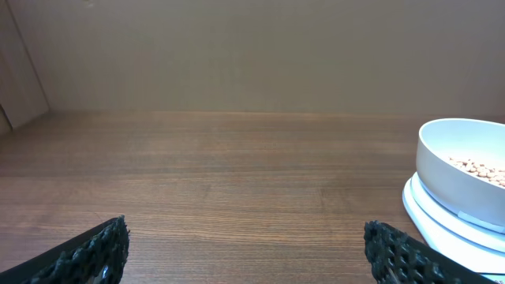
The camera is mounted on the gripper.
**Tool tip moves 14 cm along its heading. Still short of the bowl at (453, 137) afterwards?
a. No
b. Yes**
b

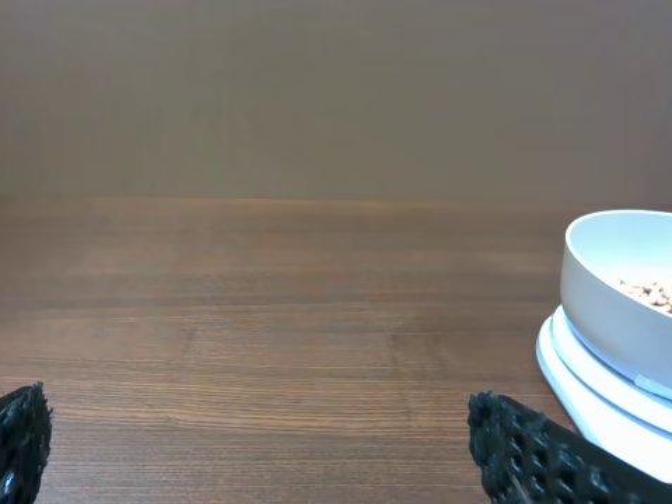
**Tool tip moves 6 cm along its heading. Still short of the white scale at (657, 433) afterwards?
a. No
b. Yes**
b

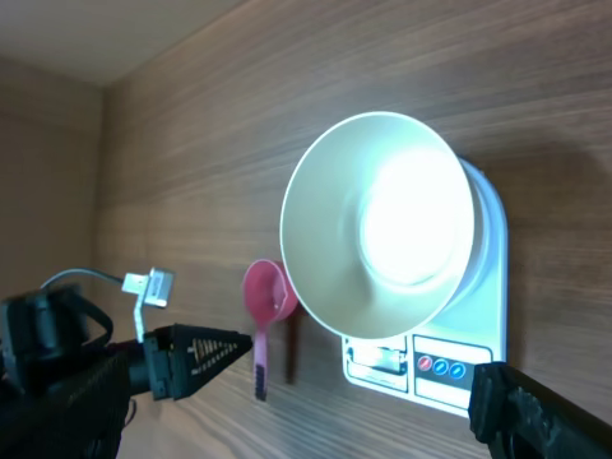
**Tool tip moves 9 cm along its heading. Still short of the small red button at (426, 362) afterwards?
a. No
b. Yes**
b

